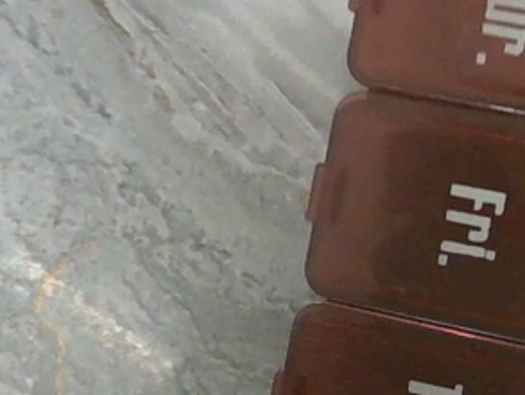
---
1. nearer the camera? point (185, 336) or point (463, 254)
Point (463, 254)
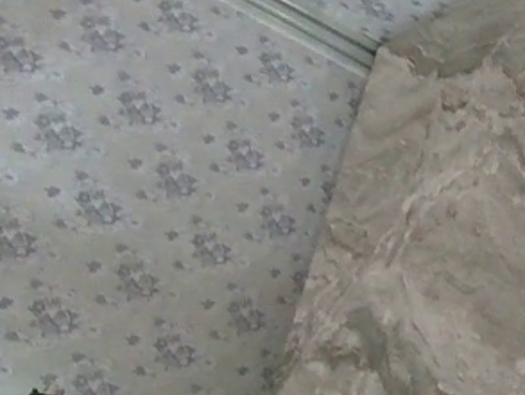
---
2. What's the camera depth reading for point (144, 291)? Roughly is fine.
79 cm
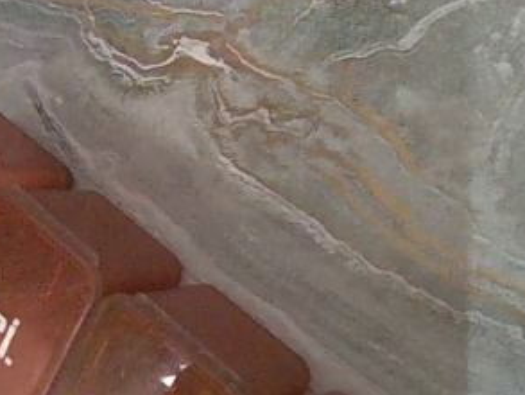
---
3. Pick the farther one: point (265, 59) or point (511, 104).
Point (265, 59)
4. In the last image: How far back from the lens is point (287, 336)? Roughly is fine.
12 cm
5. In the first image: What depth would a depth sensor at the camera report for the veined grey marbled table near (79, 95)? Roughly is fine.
13 cm
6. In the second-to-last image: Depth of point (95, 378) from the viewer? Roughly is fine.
76 cm
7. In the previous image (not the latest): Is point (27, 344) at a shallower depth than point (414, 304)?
No
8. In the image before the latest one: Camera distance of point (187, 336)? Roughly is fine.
80 cm
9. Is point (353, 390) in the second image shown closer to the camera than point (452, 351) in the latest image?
No
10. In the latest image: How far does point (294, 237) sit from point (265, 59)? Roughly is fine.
3 cm
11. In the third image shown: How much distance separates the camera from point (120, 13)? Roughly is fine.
13 cm
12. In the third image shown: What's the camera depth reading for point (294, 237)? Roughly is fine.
11 cm
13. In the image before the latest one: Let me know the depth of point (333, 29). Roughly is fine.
87 cm
